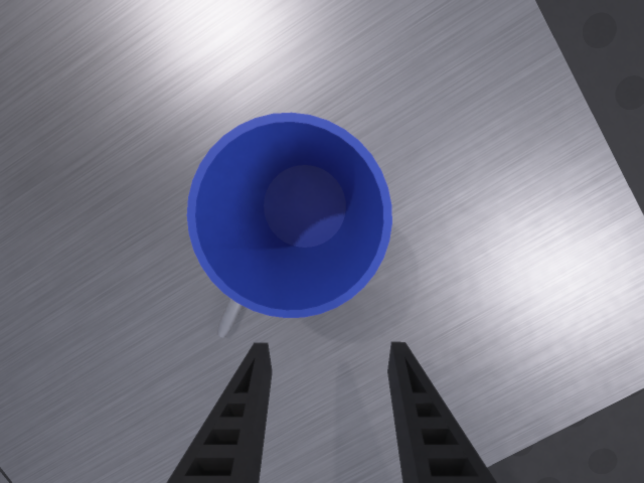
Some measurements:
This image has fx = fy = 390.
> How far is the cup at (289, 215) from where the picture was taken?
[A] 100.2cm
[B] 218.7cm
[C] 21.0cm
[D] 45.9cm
C
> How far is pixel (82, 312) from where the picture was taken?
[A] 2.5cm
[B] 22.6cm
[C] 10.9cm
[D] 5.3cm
B
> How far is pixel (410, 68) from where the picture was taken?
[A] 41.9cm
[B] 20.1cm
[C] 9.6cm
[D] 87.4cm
B
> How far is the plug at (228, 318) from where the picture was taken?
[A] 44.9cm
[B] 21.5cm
B
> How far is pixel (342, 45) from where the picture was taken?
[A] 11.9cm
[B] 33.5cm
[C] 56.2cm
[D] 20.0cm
D
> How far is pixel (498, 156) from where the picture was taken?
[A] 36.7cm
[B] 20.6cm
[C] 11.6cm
B
